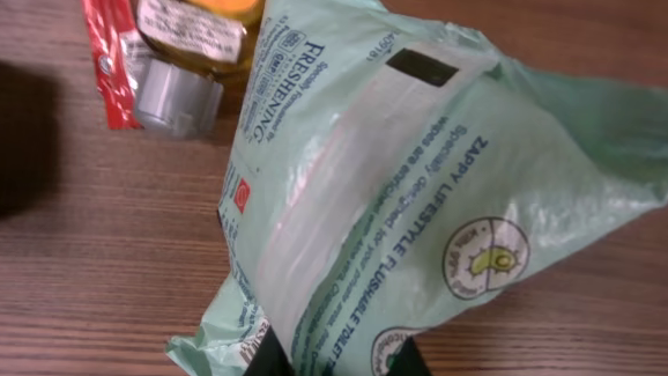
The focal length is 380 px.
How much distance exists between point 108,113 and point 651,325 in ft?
1.08

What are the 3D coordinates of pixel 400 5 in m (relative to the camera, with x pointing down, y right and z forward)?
(-0.090, 0.033, 0.182)

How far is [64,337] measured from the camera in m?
0.20

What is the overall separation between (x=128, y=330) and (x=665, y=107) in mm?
315

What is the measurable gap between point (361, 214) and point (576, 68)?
19.0 centimetres

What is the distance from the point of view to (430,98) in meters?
0.07

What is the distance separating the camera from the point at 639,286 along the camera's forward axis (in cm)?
21.9

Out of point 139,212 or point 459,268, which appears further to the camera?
point 139,212

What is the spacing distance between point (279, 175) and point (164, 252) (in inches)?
5.50

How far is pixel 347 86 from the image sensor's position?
0.07m

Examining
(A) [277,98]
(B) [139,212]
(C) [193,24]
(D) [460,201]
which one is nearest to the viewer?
(D) [460,201]

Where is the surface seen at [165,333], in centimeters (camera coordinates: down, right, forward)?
(7.6, -8.8, 19.8)

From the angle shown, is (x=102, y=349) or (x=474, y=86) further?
(x=102, y=349)

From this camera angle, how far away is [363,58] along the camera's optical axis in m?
0.07

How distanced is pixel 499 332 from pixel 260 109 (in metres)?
0.20

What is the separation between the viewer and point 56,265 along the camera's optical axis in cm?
18.9

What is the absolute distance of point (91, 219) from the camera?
0.19m

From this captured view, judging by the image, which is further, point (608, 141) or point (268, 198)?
point (608, 141)

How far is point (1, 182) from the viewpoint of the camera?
0.18 meters

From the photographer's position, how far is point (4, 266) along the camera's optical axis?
0.19m

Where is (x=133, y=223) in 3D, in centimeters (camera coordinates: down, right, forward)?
(1.8, -9.9, 18.9)

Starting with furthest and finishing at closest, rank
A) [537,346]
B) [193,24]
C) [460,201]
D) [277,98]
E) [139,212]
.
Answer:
[537,346] > [139,212] > [193,24] > [277,98] > [460,201]

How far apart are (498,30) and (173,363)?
0.24m
